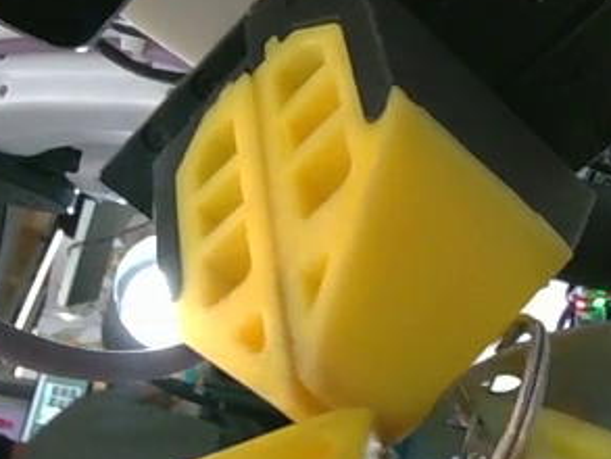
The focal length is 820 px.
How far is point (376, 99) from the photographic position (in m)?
0.104

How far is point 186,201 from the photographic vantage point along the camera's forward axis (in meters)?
0.135

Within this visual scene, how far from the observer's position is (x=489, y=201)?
10.0 cm

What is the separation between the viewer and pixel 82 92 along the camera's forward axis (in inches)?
14.39

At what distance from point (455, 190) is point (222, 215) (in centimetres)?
4.3

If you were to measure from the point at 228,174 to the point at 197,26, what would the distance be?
0.060 m

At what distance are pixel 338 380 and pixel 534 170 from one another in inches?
1.80

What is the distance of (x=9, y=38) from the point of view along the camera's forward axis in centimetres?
40.0

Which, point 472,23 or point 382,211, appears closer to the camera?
point 382,211

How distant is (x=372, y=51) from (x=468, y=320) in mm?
39

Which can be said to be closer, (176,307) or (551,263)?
(551,263)

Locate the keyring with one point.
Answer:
(532, 397)

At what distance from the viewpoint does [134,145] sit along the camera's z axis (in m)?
0.175

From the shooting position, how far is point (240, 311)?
0.360 feet

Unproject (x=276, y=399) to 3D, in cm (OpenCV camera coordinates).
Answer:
(-0.3, 1.9, 9.8)

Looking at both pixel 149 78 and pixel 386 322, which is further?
pixel 149 78

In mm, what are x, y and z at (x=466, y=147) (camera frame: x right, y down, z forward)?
(21, -11, 104)

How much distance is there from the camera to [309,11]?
5.15 inches
